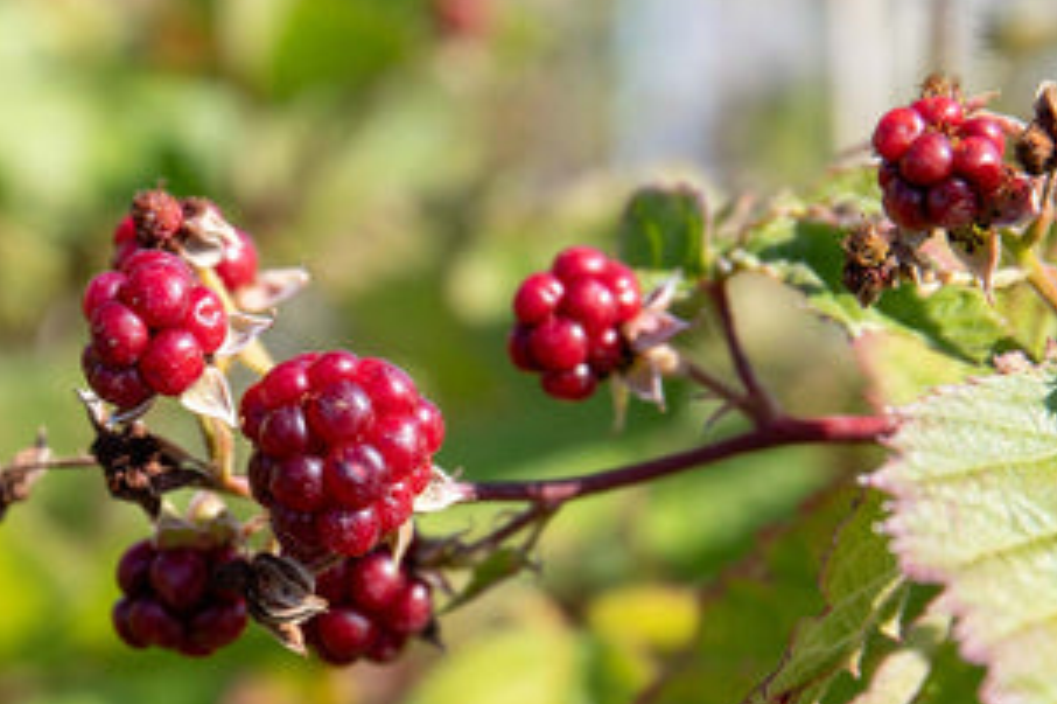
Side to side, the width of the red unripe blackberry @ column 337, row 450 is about 14 mm.
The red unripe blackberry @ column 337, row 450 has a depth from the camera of 190 mm.
